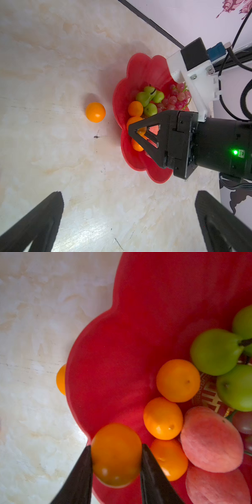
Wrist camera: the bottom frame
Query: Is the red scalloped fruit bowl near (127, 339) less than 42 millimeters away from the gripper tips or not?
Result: No.
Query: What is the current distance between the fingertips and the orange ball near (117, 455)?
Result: Approx. 1.7 centimeters.
